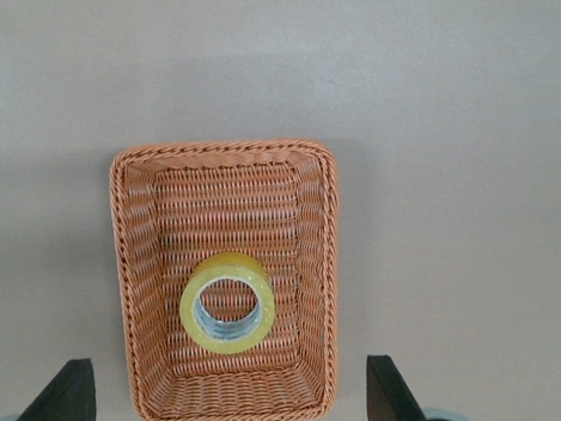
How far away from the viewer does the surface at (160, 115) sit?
20.7 inches
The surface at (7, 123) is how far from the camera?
20.3 inches
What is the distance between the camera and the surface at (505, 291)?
23.8 inches
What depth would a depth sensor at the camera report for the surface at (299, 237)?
22.3 inches
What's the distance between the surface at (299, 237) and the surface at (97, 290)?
10.2 inches
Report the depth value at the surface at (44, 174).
20.9 inches
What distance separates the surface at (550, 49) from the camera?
21.2 inches
